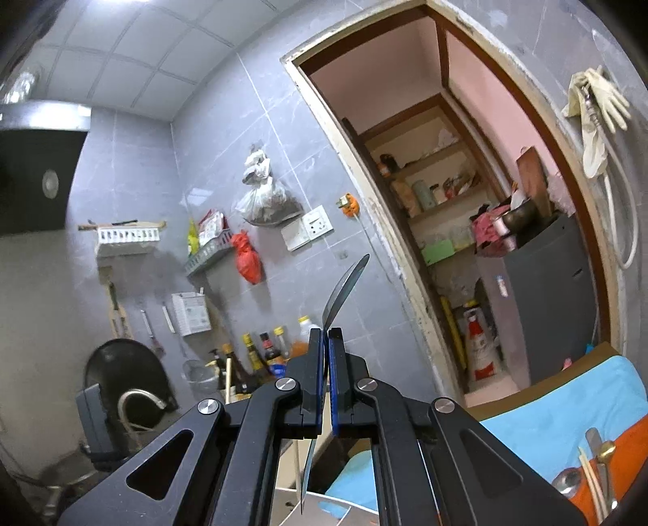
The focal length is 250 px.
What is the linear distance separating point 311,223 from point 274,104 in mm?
521

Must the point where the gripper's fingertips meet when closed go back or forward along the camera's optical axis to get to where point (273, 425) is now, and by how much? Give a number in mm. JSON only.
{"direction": "back", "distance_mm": 70}

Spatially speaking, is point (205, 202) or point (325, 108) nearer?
point (325, 108)

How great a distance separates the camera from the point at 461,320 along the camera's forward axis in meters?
1.61

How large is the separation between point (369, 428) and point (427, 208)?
6.556 feet

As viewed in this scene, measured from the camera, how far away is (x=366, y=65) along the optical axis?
4.466ft

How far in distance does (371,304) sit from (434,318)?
206mm

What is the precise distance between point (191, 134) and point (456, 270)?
1987mm

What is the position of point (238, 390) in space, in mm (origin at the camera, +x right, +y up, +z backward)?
(-277, -400, -726)

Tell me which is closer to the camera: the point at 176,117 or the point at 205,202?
the point at 205,202

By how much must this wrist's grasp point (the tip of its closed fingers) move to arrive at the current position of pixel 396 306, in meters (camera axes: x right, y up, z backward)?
(0.220, -0.069, -0.578)

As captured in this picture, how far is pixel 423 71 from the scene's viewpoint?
4.877 ft

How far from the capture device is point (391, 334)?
72.0cm

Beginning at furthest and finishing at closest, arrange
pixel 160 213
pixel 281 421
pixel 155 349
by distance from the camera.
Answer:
1. pixel 160 213
2. pixel 155 349
3. pixel 281 421

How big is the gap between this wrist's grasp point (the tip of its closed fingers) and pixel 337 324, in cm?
67.5

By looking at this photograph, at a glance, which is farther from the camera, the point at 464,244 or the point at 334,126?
the point at 464,244

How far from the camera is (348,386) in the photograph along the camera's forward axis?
7.9 centimetres

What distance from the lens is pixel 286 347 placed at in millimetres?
874

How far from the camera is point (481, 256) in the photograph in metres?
1.14

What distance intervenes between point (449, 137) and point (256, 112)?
156.4 centimetres

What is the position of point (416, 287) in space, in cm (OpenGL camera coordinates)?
(27.3, -5.1, -68.4)

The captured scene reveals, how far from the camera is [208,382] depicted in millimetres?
791

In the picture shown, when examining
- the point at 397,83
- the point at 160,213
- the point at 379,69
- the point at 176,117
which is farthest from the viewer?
the point at 397,83

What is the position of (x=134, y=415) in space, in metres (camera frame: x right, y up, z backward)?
(-0.567, -0.440, -0.493)

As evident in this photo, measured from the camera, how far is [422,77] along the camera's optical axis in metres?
1.55

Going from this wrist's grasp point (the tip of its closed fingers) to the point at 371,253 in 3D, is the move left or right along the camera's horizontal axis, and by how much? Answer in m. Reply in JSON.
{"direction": "right", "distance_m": 0.147}

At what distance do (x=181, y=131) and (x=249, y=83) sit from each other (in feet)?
1.70
